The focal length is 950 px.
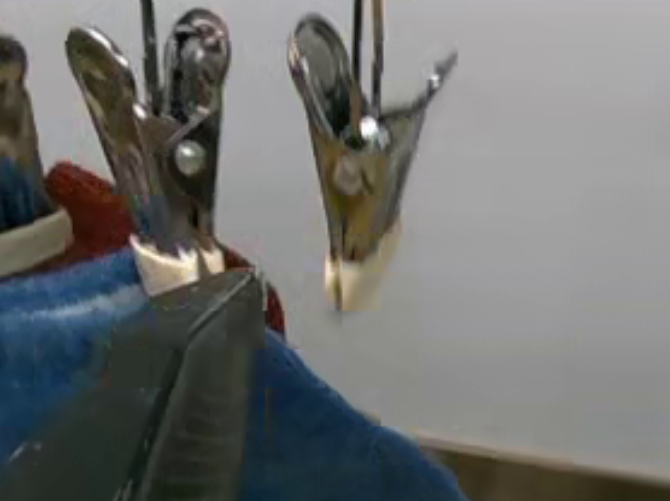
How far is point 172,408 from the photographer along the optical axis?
3.01 inches

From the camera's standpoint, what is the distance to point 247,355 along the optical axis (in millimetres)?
98

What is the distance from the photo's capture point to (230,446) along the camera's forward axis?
0.299 ft

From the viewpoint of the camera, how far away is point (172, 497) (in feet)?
0.24

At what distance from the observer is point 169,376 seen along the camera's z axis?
79mm

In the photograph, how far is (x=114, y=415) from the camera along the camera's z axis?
75 mm

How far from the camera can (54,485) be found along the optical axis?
0.07m

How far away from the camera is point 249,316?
10.0 centimetres
